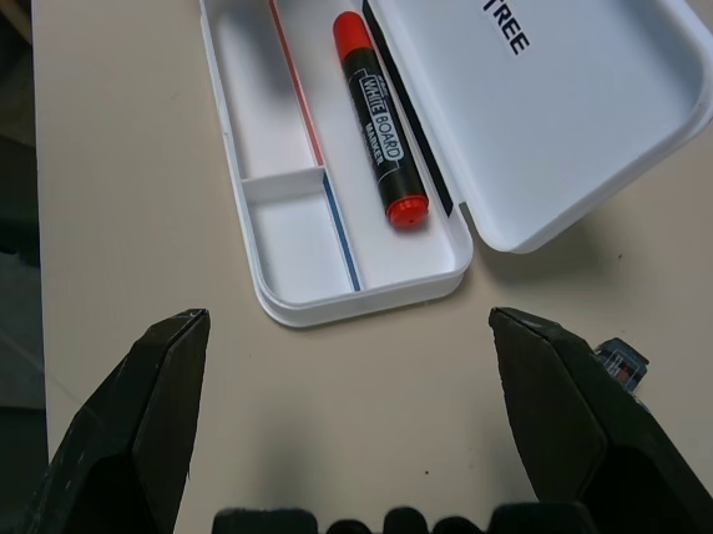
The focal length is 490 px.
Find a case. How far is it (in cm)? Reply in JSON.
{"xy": [539, 105], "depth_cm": 17.8}
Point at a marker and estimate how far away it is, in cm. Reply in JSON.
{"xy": [403, 193], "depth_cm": 20.2}
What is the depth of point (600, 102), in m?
0.158
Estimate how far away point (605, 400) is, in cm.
8.3
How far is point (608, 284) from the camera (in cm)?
20.3
